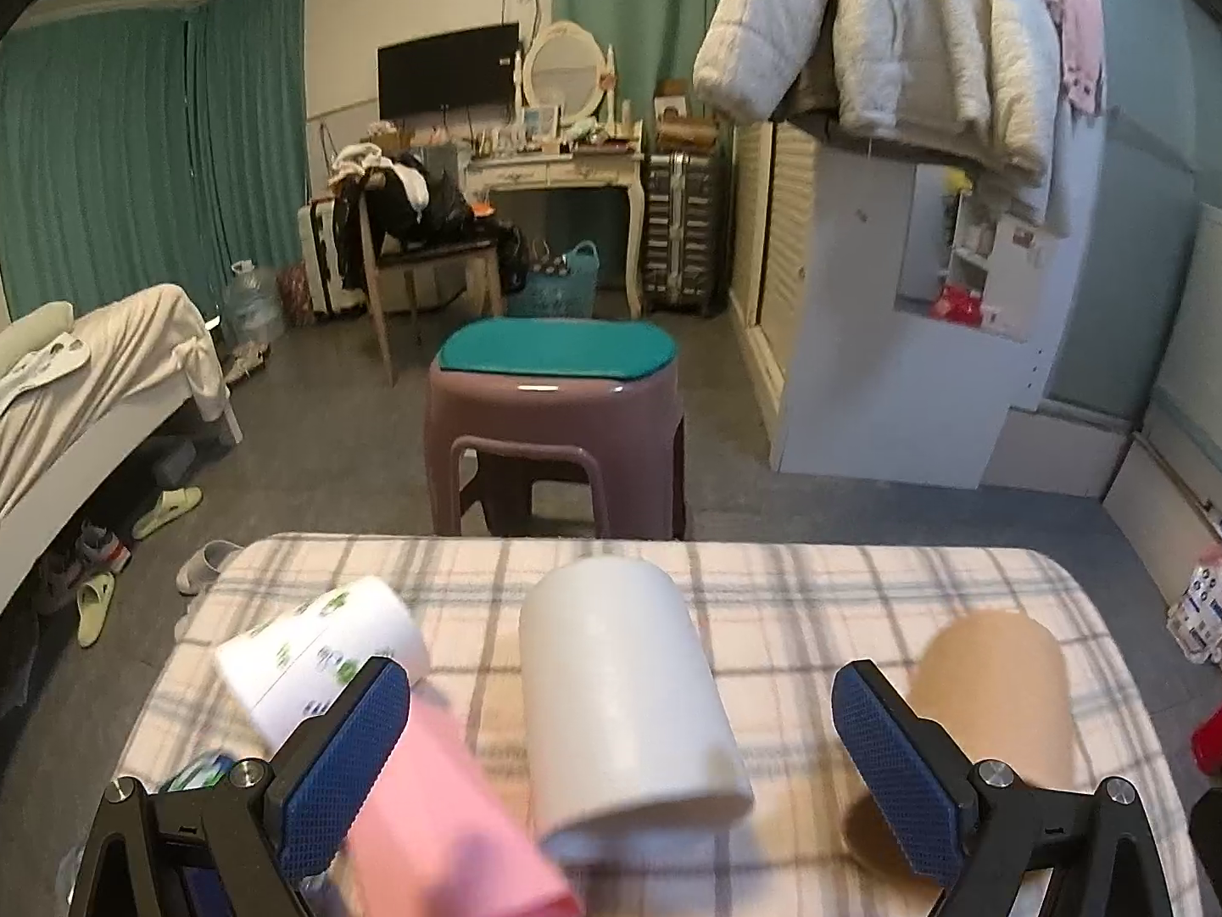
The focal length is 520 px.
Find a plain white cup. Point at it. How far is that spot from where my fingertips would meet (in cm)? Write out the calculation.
Where the fingertips would meet: pixel (618, 651), depth: about 13.1 cm
Plain white cup: pixel (632, 748), depth: about 13.7 cm
Ahead = object depth - fingertip depth = 13.7 - 13.1 = 0.6 cm
Right of the fingertips: about 0.4 cm
Down from the fingertips: about 3.1 cm
Distance = sqrt(ahead^2 + right^2 + down^2) = sqrt(0.6^2 + 0.4^2 + 3.1^2) = 3.2 cm
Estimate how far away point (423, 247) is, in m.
1.434
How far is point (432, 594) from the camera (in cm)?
26.5
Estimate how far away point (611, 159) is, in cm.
170.2
